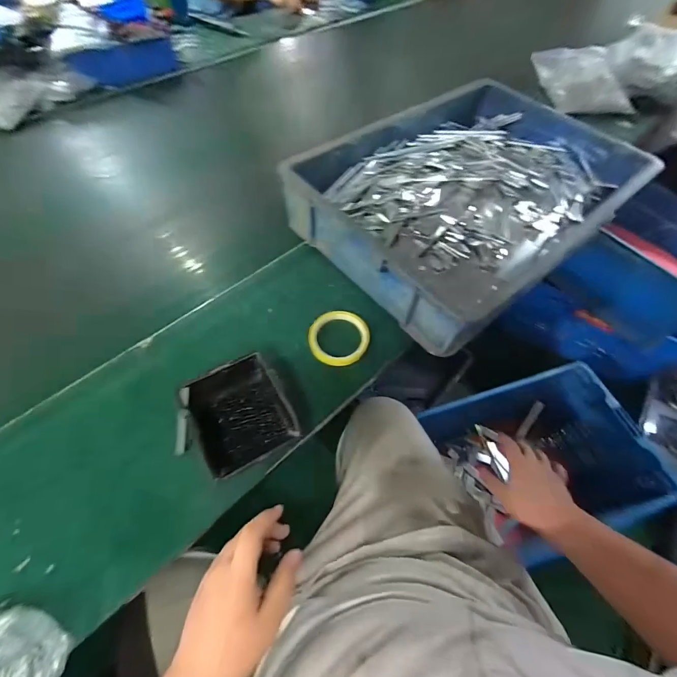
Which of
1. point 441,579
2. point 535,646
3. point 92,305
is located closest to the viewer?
point 535,646

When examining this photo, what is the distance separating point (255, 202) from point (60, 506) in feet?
3.915

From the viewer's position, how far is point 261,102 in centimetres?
129.8

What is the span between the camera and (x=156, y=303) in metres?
0.715

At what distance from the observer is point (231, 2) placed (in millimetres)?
1487

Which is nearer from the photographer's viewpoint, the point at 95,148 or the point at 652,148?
the point at 95,148

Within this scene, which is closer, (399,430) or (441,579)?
(441,579)

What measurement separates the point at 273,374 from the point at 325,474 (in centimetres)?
36.2

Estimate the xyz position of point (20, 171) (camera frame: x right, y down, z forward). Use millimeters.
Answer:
(-861, -453, 955)

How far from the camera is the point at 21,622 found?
35.9cm

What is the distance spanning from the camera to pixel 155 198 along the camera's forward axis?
1172mm

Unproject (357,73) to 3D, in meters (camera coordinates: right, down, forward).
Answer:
(0.084, -1.197, 1.596)

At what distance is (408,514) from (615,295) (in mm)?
1091

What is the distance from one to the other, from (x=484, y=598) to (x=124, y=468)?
461 millimetres

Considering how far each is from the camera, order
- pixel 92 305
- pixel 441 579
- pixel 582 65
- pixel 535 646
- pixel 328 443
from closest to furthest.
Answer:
1. pixel 535 646
2. pixel 441 579
3. pixel 92 305
4. pixel 328 443
5. pixel 582 65

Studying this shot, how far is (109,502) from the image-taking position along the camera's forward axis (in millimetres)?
432

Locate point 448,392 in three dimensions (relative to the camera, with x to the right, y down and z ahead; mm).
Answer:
(390, 190, 1249)

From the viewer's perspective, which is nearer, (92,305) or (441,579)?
(441,579)

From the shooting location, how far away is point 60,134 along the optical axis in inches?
37.54

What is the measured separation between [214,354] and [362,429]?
0.351 m

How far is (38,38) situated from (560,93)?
1.518 m

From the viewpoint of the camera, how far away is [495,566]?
18.74 inches

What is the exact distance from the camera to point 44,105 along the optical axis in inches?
36.59
